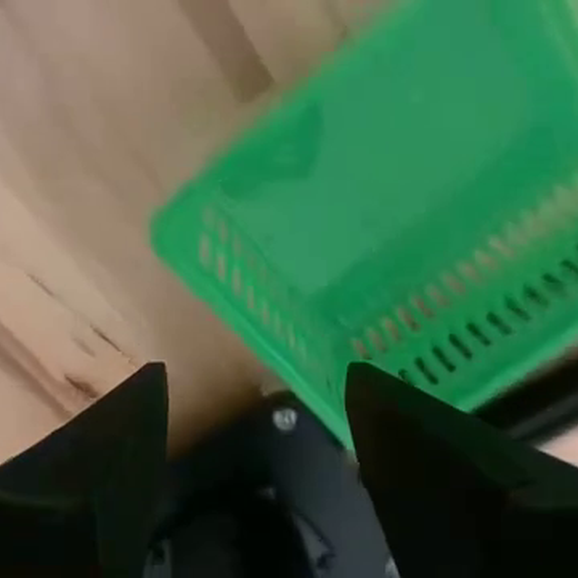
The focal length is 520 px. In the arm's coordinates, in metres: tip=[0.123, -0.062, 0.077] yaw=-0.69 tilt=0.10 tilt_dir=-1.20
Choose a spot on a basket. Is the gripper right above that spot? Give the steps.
Basket: pixel (459, 209)
Where the gripper would land: (226, 250)
Gap right in the picture: about 0.094 m
Gap up in the picture: about 0.010 m
Picture right, in the arm's axes = (cos(yaw), sin(yaw)) = (cos(-0.69), sin(-0.69)) = (0.771, -0.637)
Picture up, in the arm's axes = (-sin(yaw), cos(yaw)) = (0.637, 0.771)
Move = gap right * picture right + gap up * picture up = 0.094 * (0.771, -0.637) + 0.010 * (0.637, 0.771) = (0.079, -0.052) m
Target = tip + move = (0.123, -0.062) + (0.079, -0.052) = (0.202, -0.114) m
Length of the move = sqrt(0.079^2 + (-0.052)^2) = 0.095 m
Lined up (within 0.02 m)? 0.095 >= 0.02, so no
